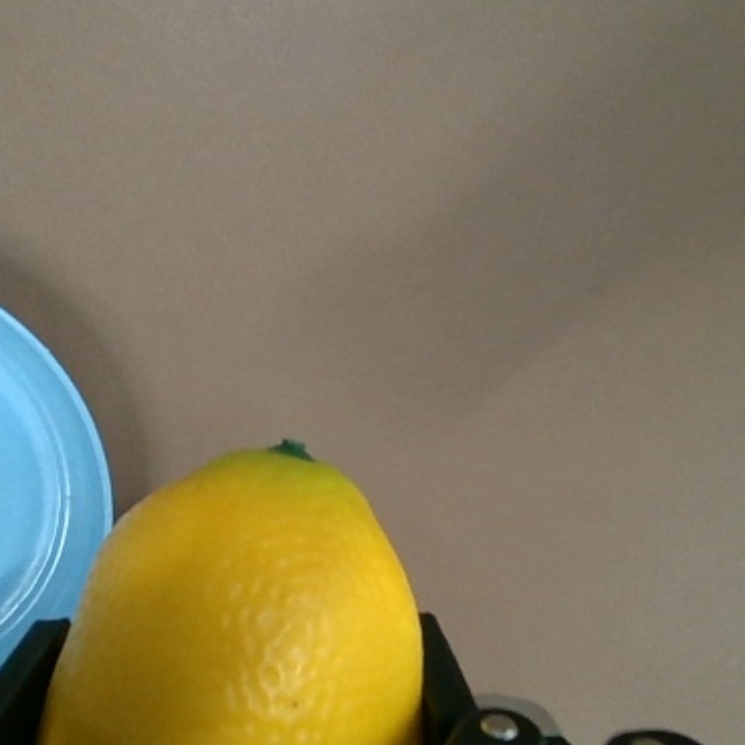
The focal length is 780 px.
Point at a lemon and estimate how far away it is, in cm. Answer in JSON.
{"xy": [233, 699], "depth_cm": 11.0}
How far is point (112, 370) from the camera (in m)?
0.31
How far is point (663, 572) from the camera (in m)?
0.37
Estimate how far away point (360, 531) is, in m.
0.14
